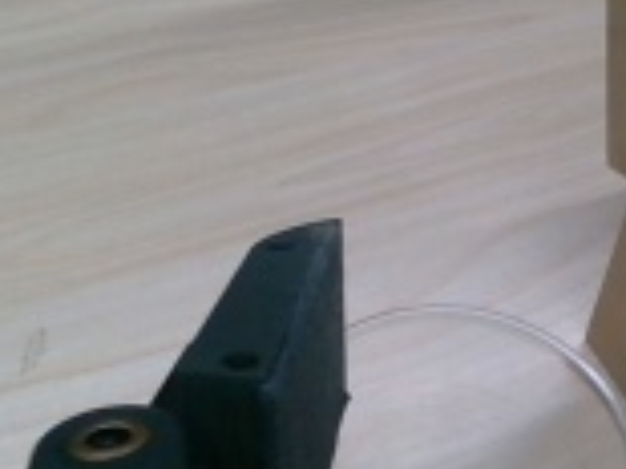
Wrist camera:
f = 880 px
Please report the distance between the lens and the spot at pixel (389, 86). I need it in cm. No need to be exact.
The spot at pixel (389, 86) sits about 37 cm away.
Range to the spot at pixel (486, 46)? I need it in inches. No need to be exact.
The spot at pixel (486, 46) sits about 15 in away.
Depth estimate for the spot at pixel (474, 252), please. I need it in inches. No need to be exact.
Around 12 in.
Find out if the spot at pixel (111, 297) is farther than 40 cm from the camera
no
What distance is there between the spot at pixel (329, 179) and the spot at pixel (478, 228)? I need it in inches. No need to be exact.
Close to 2 in.
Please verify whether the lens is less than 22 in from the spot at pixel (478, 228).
yes
